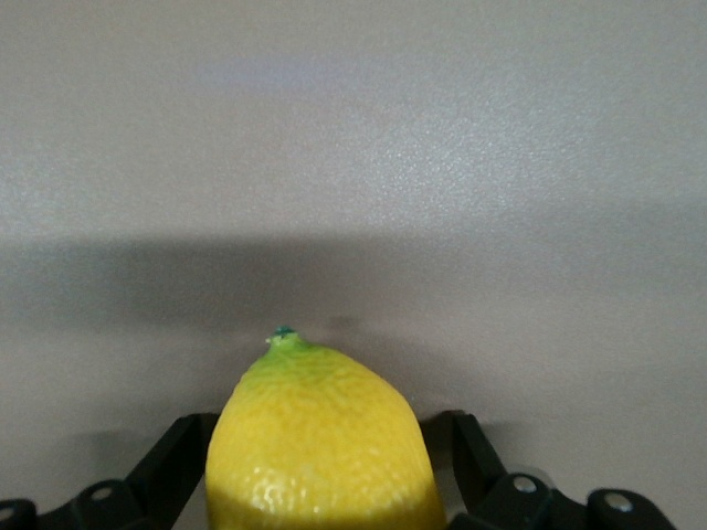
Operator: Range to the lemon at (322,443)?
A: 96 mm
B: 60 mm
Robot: A: 96 mm
